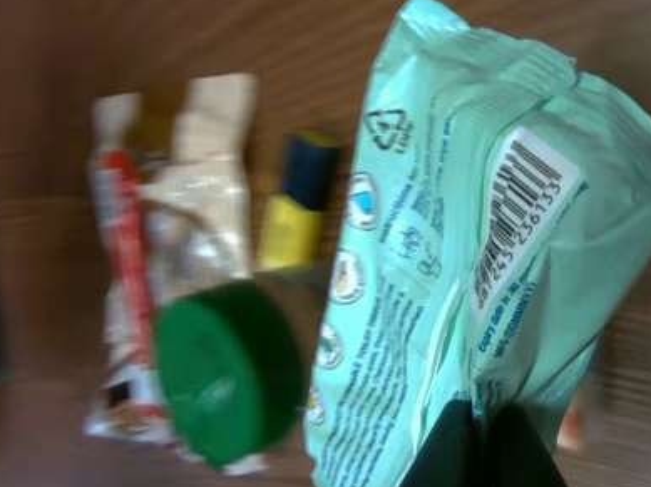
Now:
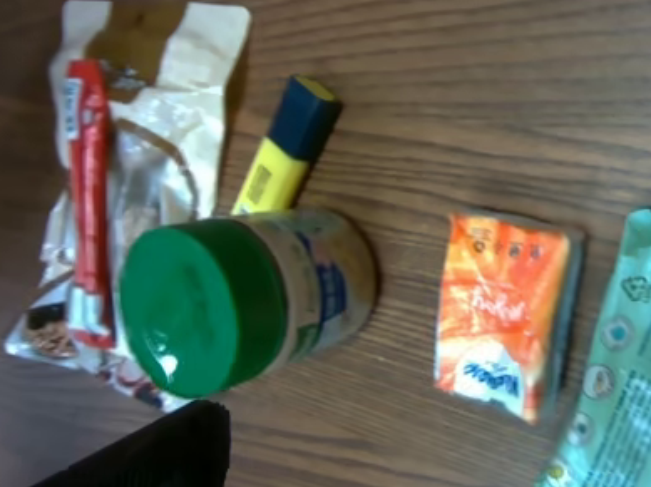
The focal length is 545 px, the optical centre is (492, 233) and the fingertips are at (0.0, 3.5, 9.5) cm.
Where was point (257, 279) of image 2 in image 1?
[271, 338]
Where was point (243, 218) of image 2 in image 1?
[258, 278]
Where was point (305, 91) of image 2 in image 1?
[305, 143]
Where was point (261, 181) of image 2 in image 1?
[281, 237]
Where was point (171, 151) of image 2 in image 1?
[197, 222]
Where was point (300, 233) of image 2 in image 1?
[313, 284]
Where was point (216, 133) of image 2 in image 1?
[239, 197]
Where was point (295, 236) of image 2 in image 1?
[307, 288]
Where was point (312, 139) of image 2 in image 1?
[318, 188]
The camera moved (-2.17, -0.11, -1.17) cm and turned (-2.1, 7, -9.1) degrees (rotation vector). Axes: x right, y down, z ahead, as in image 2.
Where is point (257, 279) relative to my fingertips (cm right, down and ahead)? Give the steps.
Match in image 1: (271, 338)
Lens distortion: small
With the camera's turn undone = (271, 338) rotated by (2.1, -7, 9.1) degrees = (177, 280)
Disparity in x = 177 - 257 = -80 px
Pixels from centre = 177 - 492 = -315 px
Depth = (focal length * move right - pixels from centre * move ahead) / disparity = (545 * (-2.17) - (-315) * (-1.17)) / (-80) = (-1182.65 - 368.55) / (-80) = -1551.2 / (-80) = 19.4 cm
Right of the camera = (x - centre x) * depth / focal length = (257 - 492) * 19.4 / 545 = -8.4 cm
Down from the camera = (y - centre y) * depth / focal length = (279 - 233) * 19.4 / 545 = 1.6 cm
From the fingertips = (right, down, depth) - fingertips = (-8.4, 1.6, 19.4) - (0.0, 3.5, 9.5) = (-8.4, -1.9, 9.9) cm
Is that point where the fingertips would close? no
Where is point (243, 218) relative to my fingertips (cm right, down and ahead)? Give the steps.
Match in image 1: (258, 278)
Lens distortion: small
With the camera's turn undone = (258, 278) rotated by (2.1, -7, 9.1) degrees = (172, 215)
Disparity in x = 172 - 243 = -71 px
Pixels from centre = 172 - 492 = -320 px
Depth = (focal length * move right - pixels from centre * move ahead) / disparity = (545 * (-2.17) - (-320) * (-1.17)) / (-71) = (-1182.65 - 374.4) / (-71) = -1557.05 / (-71) = 21.9 cm
Right of the camera = (x - centre x) * depth / focal length = (243 - 492) * 21.9 / 545 = -10.0 cm
Down from the camera = (y - centre y) * depth / focal length = (218 - 233) * 21.9 / 545 = -0.6 cm
From the fingertips = (right, down, depth) - fingertips = (-10.0, -0.6, 21.9) - (0.0, 3.5, 9.5) = (-10.0, -4.1, 12.4) cm
Is that point where the fingertips would close? no
